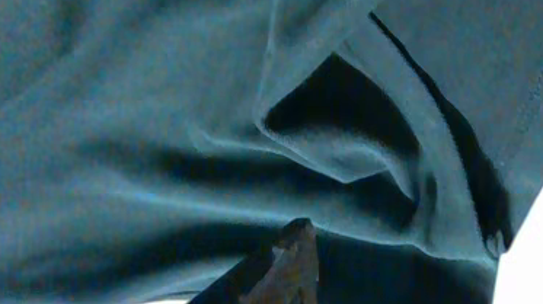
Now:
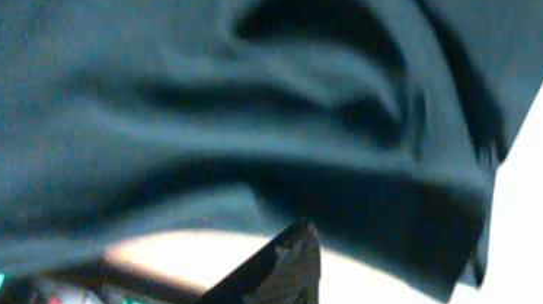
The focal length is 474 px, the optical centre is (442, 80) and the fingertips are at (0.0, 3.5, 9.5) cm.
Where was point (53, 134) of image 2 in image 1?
[68, 196]
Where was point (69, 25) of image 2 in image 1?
[101, 95]
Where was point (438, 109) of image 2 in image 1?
[449, 195]
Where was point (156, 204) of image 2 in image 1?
[162, 270]
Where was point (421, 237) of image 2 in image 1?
out of view
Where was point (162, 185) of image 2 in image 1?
[169, 252]
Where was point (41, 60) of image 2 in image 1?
[71, 125]
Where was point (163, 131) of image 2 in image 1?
[176, 199]
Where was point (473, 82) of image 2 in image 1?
[483, 172]
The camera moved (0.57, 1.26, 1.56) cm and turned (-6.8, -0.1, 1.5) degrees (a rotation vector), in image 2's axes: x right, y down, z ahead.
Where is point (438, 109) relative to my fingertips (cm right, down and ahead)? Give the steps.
Match in image 1: (449, 195)
Lens distortion: small
Corrected for the turn = (449, 195) rotated by (6.8, 0.1, -1.5) degrees = (452, 137)
Parallax in y = 137 − 109 = 28 px
Pixels from centre = 137 − 80 = 57 px
Depth = (focal length × move down − pixels from centre × move ahead) ÷ parallax = (474 × 1.26 − 57 × 1.56) ÷ 28 = (597.24 − 88.92) ÷ 28 = 508.32 ÷ 28 = 18.2 cm
Right of the camera = (x − centre x) × depth ÷ focal length = (438 − 442) × 18.2 ÷ 474 = -0.2 cm
Down from the camera = (y − centre y) × depth ÷ focal length = (109 − 80) × 18.2 ÷ 474 = 1.1 cm
From the fingertips = (right, down, depth) − fingertips = (-0.2, 1.1, 18.2) − (0.0, 3.5, 9.5) = (-0.2, -2.4, 8.7) cm
Would the fingertips close on that exact spot? no
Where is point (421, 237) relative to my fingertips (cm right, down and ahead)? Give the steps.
Match in image 1: out of view, so can't triangulate
Depth ≈ 22.9 cm
Right of the camera = (x − centre x) × depth ÷ focal length = (421 − 442) × 22.9 ÷ 474 = -1.0 cm
Down from the camera = (y − centre y) × depth ÷ focal length = (237 − 80) × 22.9 ÷ 474 = 7.6 cm
From the fingertips = (right, down, depth) − fingertips = (-1.0, 7.6, 22.9) − (0.0, 3.5, 9.5) = (-1.0, 4.1, 13.4) cm
Would the fingertips close on that exact spot? no
